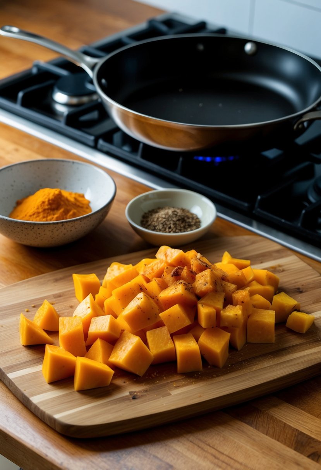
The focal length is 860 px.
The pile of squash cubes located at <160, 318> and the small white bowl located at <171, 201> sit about 22.0 cm from each other.
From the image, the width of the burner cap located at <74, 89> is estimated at 6.0 cm.
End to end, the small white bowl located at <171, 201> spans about 10.4 cm.
